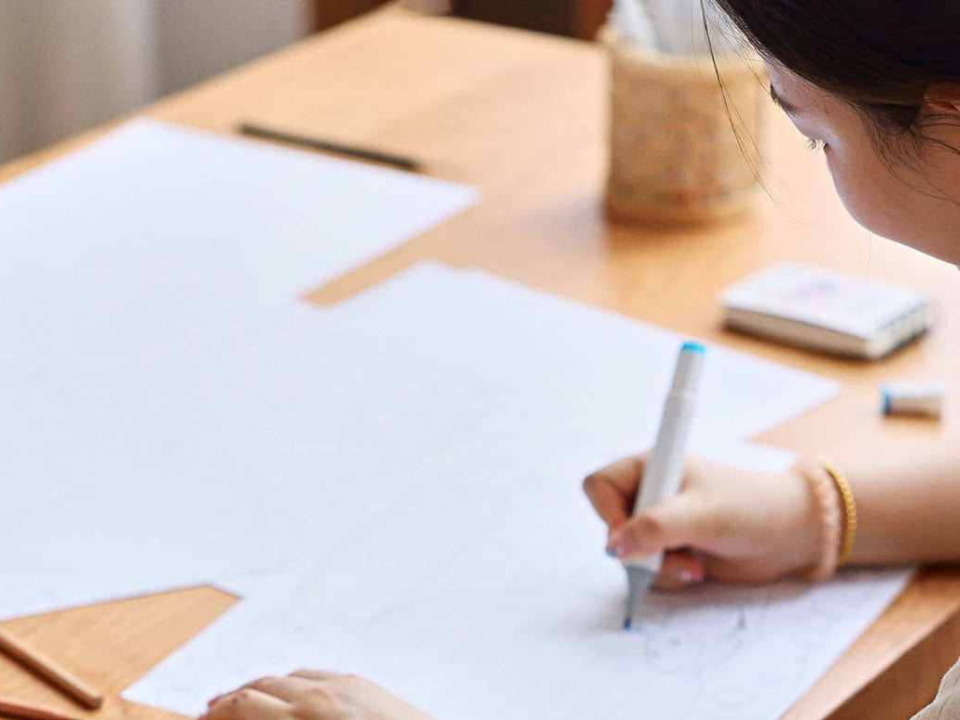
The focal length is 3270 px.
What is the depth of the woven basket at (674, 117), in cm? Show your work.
Edges: (684, 58), (684, 227)
Real span ≈ 11.0 cm
Apparent span = 227 - 58 = 169 px
Distance = focal length · real span / apparent span = 3270 · 11.0 / 169 = 212.8 cm
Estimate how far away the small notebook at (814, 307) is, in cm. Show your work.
Edges: (725, 290), (925, 333)
Real span ≈ 12.4 cm
Apparent span = √((925 - 725)² + (333 - 290)²) = 205 px
Distance = focal length · real span / apparent span = 3270 · 12.4 / 205 = 197.8 cm
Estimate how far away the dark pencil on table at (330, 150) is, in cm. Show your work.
Edges: (236, 127), (422, 166)
Real span ≈ 13.3 cm
Apparent span = √((422 - 236)² + (166 - 127)²) = 190 px
Distance = focal length · real span / apparent span = 3270 · 13.3 / 190 = 228.9 cm
